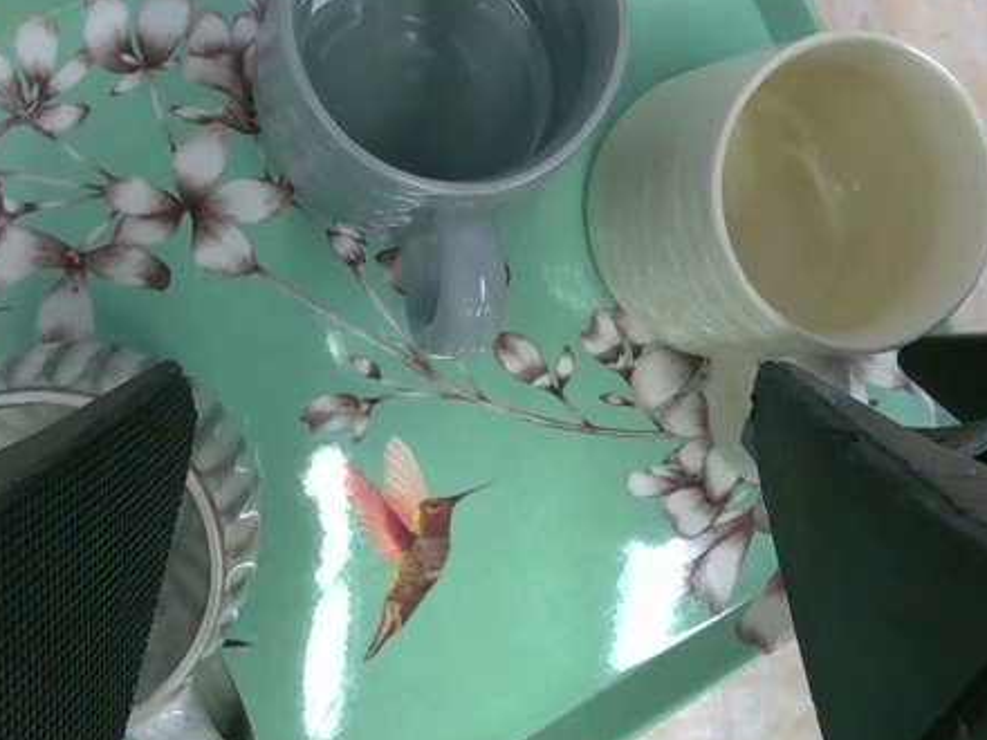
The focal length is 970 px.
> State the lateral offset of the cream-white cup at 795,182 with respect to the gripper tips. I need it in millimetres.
Right by 116 mm
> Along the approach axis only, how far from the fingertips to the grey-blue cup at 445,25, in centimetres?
18.8 cm
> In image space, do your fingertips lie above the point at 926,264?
No
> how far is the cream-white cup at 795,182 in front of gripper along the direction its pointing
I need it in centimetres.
16.5 cm
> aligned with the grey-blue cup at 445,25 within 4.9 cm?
No
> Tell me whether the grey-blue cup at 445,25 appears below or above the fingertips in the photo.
Above
